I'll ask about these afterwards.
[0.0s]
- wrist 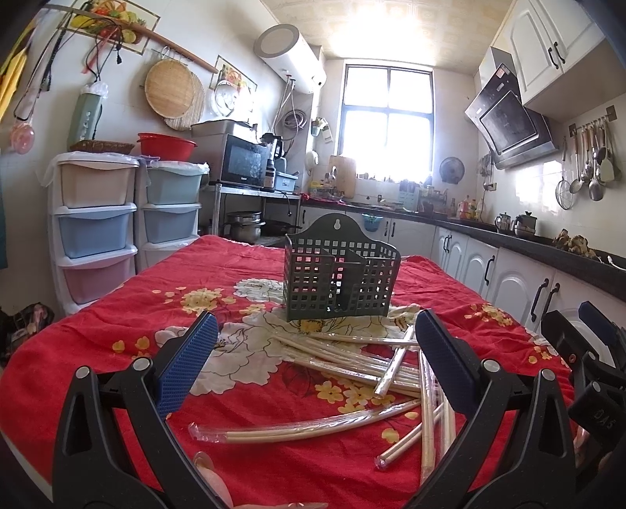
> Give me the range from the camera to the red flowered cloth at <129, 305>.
28.8 cm.
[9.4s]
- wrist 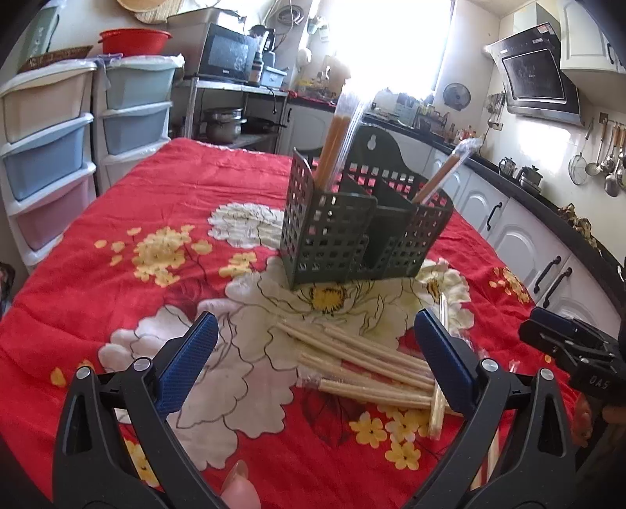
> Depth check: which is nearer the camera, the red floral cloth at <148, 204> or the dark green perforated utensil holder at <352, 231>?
The dark green perforated utensil holder.
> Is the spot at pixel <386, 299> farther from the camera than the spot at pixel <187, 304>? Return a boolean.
True
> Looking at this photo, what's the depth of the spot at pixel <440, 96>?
182.0 cm.
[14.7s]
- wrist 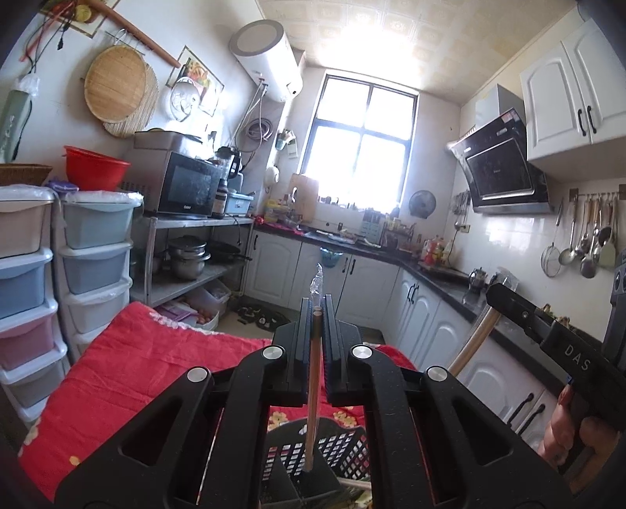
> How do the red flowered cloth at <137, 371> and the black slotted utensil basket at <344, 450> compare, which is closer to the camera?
The black slotted utensil basket.
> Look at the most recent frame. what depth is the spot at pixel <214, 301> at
144.6 cm.
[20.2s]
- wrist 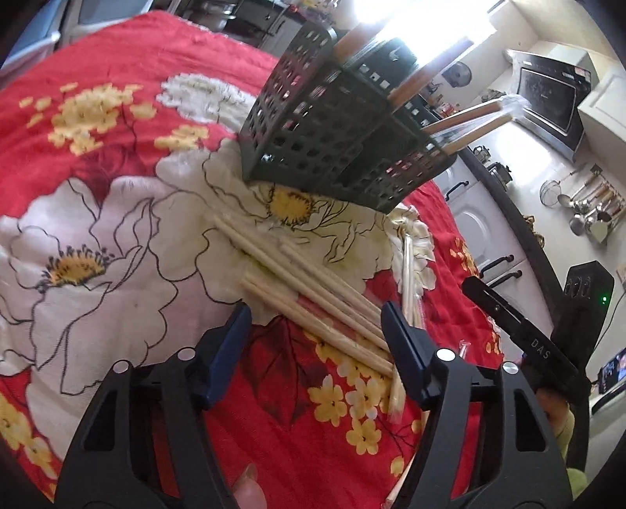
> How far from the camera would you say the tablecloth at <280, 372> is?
10.7 cm.
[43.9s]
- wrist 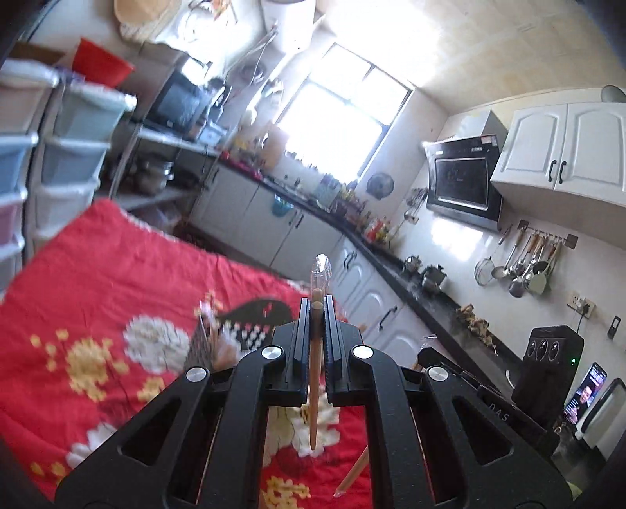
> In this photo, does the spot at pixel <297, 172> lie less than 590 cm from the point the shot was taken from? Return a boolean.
True
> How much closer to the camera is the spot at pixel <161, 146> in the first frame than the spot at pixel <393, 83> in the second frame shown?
113.1 cm.
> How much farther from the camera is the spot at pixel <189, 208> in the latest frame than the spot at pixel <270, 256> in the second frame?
160.5 cm.
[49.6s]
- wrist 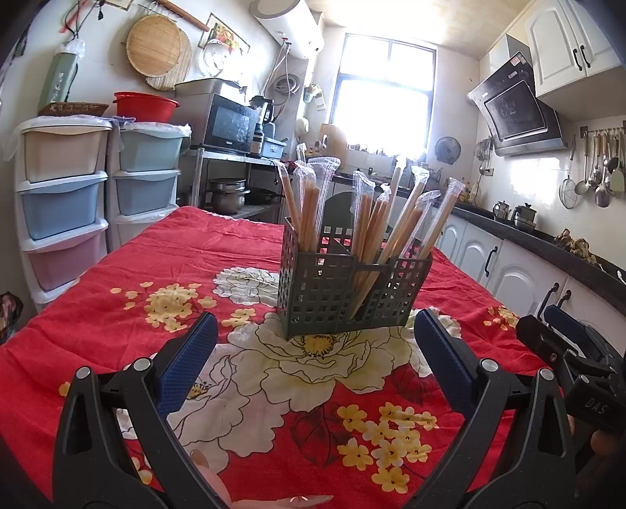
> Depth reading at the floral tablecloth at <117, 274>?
27.2 cm.
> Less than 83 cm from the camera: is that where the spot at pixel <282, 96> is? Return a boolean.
False
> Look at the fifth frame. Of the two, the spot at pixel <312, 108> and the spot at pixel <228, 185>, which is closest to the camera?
The spot at pixel <228, 185>.
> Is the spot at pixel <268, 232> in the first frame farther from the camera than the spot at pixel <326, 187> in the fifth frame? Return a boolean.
False
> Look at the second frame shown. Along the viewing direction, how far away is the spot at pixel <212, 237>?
27.0 cm.
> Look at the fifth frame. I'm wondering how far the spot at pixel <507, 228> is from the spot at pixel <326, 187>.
181.6 cm.
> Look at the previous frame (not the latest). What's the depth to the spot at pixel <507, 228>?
110.5 cm.
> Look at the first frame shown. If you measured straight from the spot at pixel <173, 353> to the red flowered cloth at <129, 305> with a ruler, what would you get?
32.2 cm.
